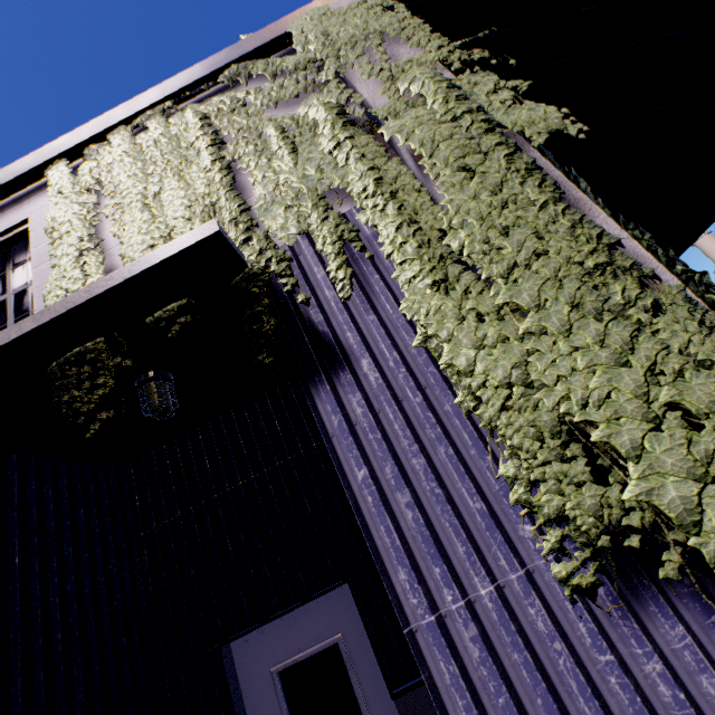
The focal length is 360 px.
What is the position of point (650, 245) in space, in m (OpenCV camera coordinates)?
(1.74, -0.66, 2.12)

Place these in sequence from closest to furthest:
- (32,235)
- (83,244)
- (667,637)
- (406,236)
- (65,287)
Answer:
(667,637)
(406,236)
(65,287)
(83,244)
(32,235)

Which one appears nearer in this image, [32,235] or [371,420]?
[371,420]

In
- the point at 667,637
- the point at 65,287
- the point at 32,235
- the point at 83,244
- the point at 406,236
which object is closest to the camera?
the point at 667,637

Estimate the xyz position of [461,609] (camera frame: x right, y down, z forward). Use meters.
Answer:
(0.52, 1.26, 1.79)

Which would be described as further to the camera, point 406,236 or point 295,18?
point 295,18

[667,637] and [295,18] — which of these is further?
[295,18]

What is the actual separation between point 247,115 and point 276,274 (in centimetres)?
203

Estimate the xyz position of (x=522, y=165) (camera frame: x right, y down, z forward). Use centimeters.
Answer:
(107, -125, 232)

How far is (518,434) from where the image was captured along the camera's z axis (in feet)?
6.20

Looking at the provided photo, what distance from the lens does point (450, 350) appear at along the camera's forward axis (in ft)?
7.06

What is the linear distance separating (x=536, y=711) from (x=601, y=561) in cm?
72

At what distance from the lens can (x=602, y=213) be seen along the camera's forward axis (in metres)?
2.21

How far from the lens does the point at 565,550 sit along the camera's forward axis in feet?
5.77

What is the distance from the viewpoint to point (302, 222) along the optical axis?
2900 mm

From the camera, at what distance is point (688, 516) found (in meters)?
1.43

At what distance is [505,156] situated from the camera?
235 centimetres

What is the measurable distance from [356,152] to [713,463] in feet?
9.64

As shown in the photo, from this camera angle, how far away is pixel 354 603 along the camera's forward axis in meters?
3.76

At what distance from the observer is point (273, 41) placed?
3.86 m

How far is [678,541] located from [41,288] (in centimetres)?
497

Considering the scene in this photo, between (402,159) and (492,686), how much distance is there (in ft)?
11.2

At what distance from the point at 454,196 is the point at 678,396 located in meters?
1.64
